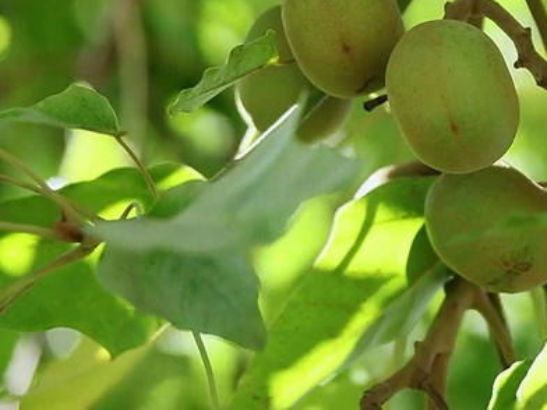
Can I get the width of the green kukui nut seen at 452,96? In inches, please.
1.7 in
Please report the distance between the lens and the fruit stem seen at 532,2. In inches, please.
32.9 in
